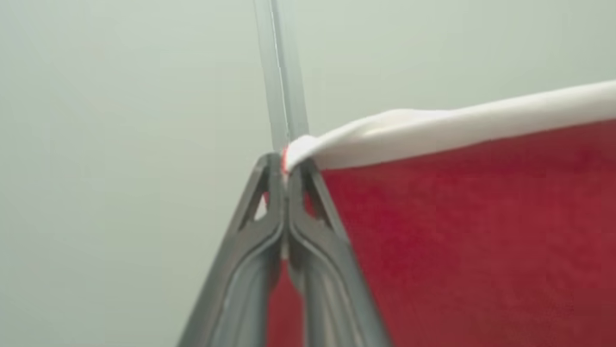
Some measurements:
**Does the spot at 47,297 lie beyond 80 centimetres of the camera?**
no

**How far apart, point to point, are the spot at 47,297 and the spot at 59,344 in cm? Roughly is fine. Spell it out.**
eight centimetres

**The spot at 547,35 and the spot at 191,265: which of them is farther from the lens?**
the spot at 547,35

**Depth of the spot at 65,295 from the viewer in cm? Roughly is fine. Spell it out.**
fifty-five centimetres

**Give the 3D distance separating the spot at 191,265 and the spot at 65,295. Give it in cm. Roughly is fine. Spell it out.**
seventeen centimetres

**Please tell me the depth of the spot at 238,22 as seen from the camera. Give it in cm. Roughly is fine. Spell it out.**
sixty-four centimetres

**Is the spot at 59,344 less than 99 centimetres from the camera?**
yes

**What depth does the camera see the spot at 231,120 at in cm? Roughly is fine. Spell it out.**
sixty-four centimetres

